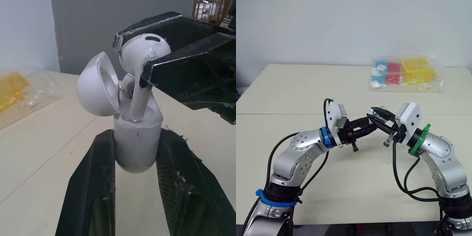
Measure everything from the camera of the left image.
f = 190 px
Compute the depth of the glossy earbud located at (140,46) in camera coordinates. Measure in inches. 2.8 inches
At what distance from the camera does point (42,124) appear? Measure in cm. 40.7 centimetres
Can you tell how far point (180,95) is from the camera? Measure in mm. 69 millimetres
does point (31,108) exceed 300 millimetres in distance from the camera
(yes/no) yes
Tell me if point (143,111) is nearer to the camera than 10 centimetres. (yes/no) yes
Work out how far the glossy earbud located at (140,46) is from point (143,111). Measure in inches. 0.9 inches
